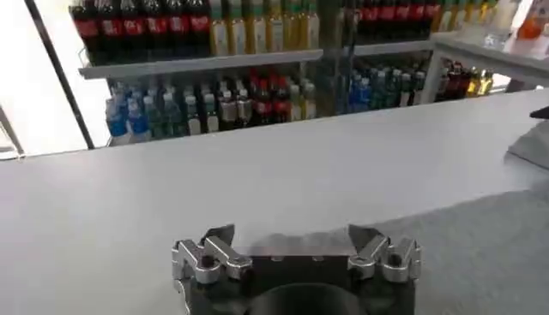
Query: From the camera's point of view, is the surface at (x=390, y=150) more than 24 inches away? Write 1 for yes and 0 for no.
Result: 0
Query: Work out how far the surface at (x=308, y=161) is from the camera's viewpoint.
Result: ~13.3 inches
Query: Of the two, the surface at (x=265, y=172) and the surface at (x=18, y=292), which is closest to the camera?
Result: the surface at (x=18, y=292)
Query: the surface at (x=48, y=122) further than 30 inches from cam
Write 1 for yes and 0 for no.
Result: 1
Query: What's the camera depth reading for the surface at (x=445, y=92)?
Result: ~55.5 inches
